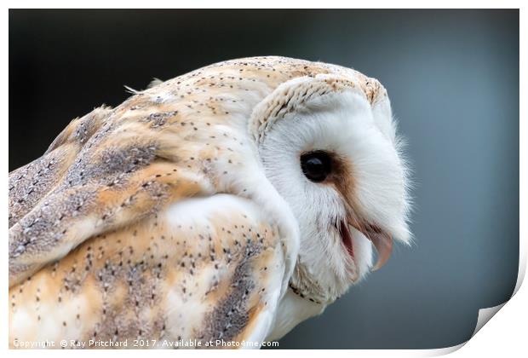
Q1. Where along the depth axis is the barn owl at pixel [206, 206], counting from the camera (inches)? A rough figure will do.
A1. Approximately 14 in

